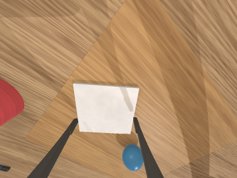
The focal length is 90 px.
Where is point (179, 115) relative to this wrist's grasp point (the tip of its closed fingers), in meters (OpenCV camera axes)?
(0.123, -0.001, 0.015)

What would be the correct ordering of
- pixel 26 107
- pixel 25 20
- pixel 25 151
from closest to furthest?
pixel 25 20, pixel 26 107, pixel 25 151

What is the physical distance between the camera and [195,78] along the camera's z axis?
0.407 feet

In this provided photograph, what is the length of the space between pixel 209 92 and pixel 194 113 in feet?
0.134

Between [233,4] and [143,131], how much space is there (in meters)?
0.196

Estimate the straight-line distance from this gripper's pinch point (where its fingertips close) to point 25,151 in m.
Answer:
0.207

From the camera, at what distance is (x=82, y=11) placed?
0.094 meters

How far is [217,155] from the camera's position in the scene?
0.651ft

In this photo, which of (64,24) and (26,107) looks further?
(26,107)

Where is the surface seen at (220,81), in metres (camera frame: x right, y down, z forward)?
(0.146, -0.011, 0.126)

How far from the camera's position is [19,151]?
191 millimetres

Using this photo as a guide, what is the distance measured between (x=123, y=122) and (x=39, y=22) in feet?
0.556

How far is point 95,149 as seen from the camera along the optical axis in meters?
0.188

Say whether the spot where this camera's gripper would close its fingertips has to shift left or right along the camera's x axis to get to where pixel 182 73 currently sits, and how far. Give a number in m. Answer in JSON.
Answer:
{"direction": "right", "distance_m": 0.107}

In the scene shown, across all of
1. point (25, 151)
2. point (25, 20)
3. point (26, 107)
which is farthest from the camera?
point (25, 151)

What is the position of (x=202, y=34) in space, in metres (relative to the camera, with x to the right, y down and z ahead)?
(0.097, -0.064, 0.102)

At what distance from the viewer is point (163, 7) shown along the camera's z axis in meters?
0.093

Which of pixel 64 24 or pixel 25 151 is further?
pixel 25 151

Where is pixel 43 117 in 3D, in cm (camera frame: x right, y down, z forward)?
(-12.9, 4.8, 15.1)

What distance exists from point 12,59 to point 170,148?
30.5 cm

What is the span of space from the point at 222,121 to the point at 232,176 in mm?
232

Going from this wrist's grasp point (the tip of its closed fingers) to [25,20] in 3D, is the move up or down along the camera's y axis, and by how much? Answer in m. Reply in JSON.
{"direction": "up", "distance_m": 0.121}

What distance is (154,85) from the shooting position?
12.8cm

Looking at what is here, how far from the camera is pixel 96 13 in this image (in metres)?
0.095

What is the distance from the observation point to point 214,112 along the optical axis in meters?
0.148

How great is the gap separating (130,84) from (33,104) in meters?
0.158

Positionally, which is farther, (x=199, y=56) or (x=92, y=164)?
(x=92, y=164)
